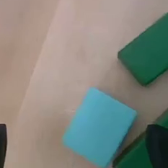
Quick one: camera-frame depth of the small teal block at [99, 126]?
about 0.129 metres
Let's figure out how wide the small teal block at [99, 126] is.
about 0.030 metres
